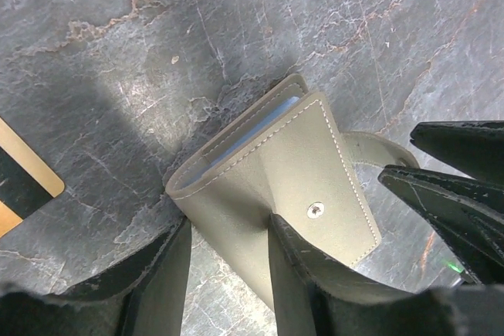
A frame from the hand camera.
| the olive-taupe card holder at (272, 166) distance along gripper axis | 0.01 metres |
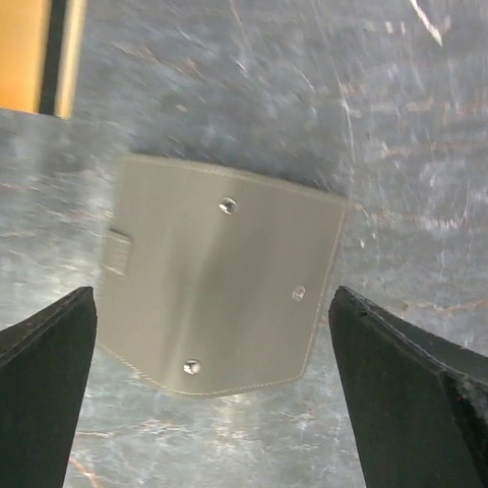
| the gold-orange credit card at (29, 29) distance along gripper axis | 0.15 metres |
